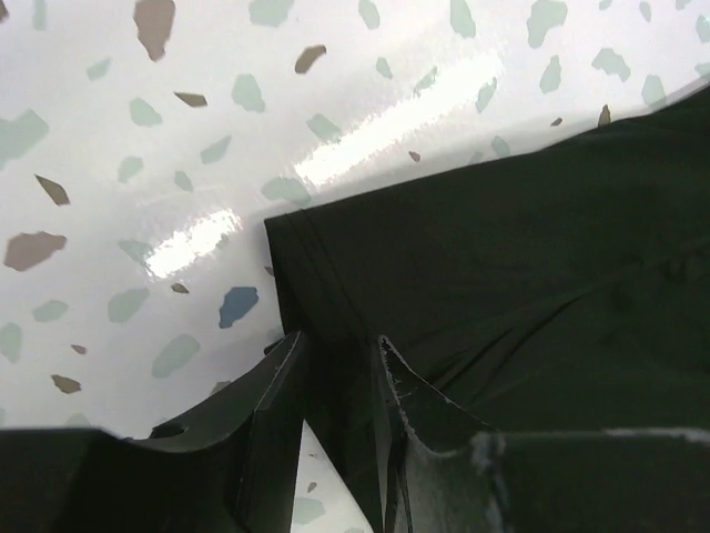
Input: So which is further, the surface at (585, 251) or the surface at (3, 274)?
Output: The surface at (585, 251)
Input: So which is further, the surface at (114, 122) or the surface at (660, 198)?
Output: The surface at (660, 198)
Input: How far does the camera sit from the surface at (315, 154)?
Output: Approx. 16.5 cm
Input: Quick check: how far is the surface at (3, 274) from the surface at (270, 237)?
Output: Approx. 9.4 cm
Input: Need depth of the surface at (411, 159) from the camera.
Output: Approx. 17.3 cm
